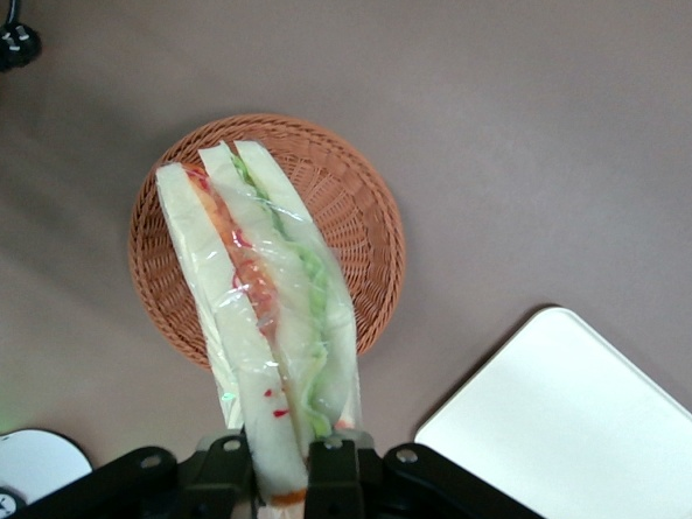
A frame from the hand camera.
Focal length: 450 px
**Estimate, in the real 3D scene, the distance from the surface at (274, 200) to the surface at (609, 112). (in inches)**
17.9

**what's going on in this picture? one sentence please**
a black gripper is at a plastic-wrapped sandwich over a round brown woven basket on a grayish surface, with a white rounded-corner object off to the right.

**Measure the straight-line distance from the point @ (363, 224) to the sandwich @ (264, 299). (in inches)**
14.6

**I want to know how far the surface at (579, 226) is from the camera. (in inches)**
19.9

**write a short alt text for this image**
a wrapped sandwich at a black gripper above a round wicker basket.

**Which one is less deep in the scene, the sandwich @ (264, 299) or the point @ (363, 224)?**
sandwich

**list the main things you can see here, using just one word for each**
sandwich, basket, gripper, table

